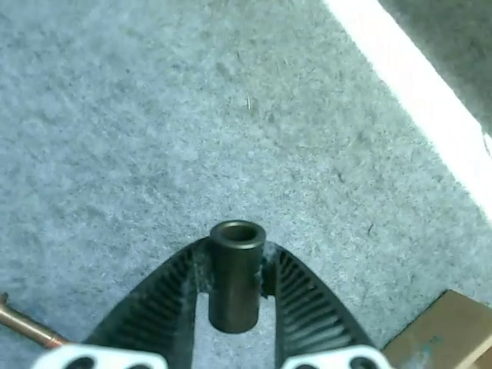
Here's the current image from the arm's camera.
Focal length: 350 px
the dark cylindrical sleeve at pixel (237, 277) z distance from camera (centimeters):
11.4
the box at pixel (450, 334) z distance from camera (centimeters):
21.2
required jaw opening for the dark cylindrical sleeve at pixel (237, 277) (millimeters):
18
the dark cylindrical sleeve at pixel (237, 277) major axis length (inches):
1.5
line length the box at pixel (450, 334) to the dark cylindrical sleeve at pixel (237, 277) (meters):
0.170
